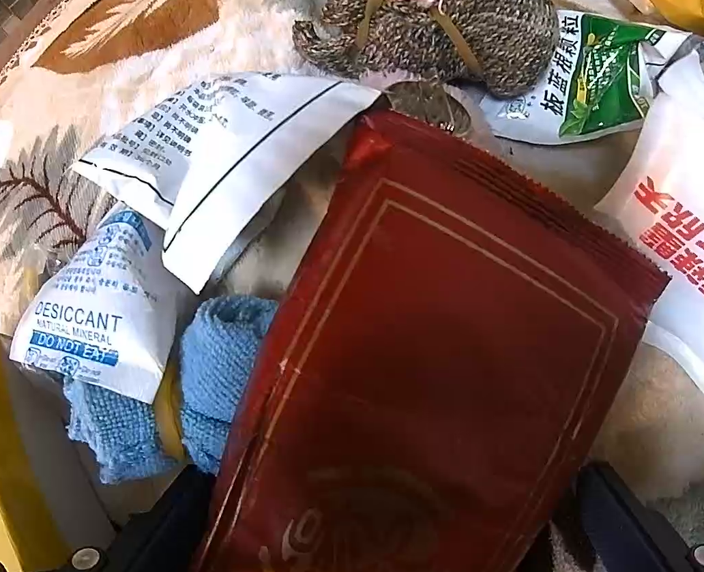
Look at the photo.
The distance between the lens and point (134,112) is 15.4cm.
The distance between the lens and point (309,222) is 11.8cm.
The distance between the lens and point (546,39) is 9.9cm.
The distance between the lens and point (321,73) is 12.9cm.
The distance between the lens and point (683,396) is 8.8cm.
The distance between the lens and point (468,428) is 6.8cm.
